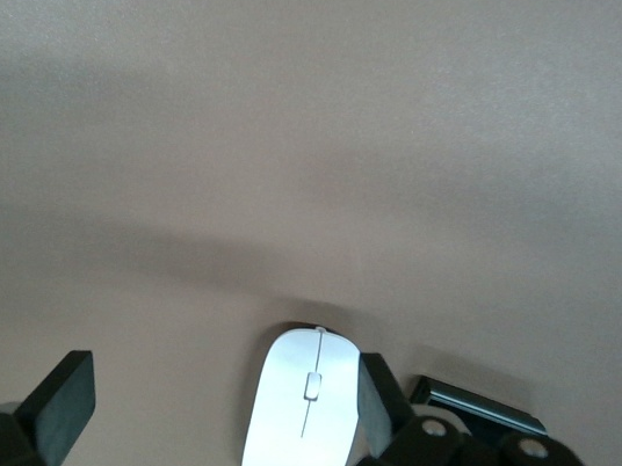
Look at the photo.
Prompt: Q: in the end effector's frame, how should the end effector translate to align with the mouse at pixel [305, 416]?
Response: I'd say 38 mm right and 55 mm down.

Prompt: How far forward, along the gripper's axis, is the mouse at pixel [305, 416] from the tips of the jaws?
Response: Around 70 mm to go.

